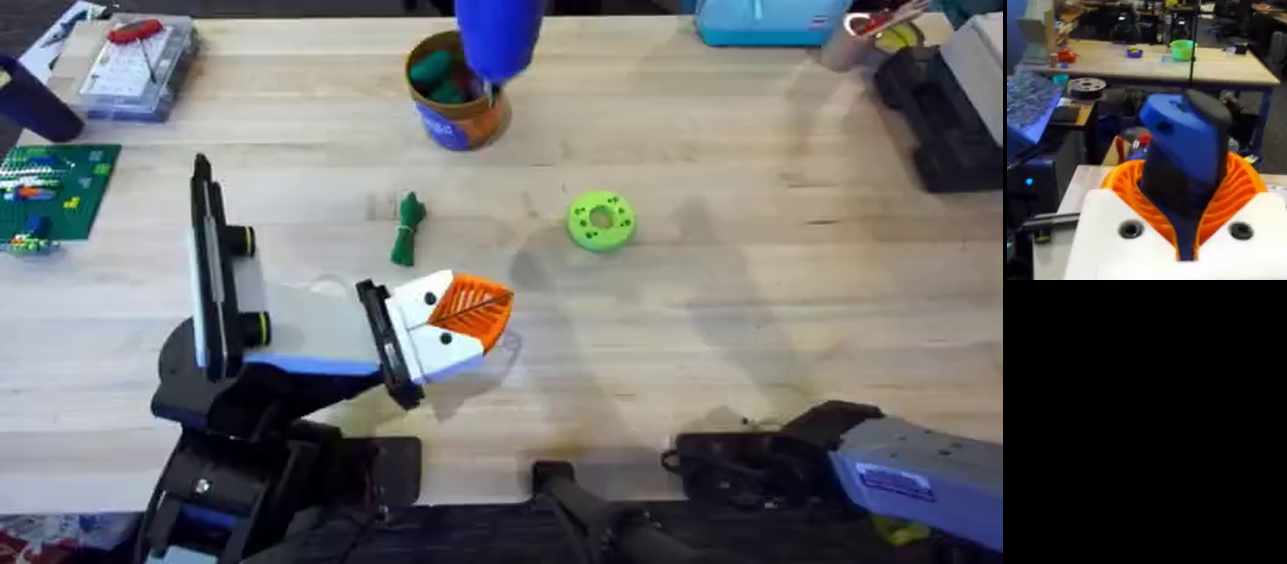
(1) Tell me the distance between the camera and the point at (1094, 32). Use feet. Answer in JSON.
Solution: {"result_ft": 15.8}
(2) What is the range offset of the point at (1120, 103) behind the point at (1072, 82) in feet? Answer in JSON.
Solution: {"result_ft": 3.9}
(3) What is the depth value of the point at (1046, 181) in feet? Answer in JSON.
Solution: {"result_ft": 5.4}
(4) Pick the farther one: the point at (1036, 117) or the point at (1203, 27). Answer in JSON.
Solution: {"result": "point at (1203, 27)"}
